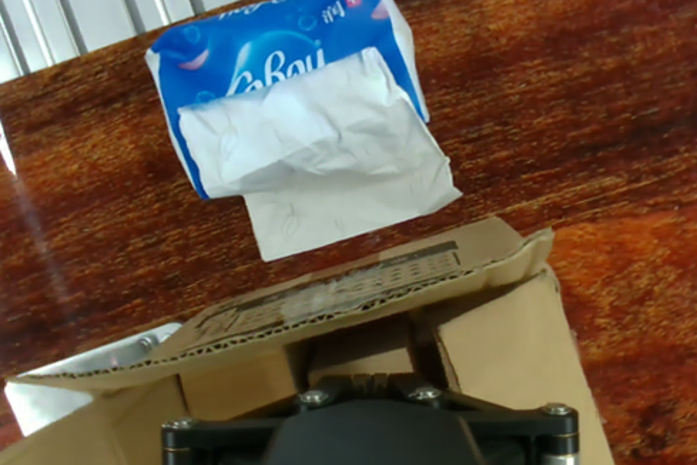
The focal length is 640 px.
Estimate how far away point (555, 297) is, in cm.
27.5
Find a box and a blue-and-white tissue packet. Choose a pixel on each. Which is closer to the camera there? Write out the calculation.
Box: at (488, 323), depth ≈ 26.6 cm
Blue-and-white tissue packet: at (288, 82), depth ≈ 36.0 cm
Compare the depths: 26.6 < 36.0
Closer to the camera: box
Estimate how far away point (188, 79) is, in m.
0.372
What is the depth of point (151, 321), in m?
0.435
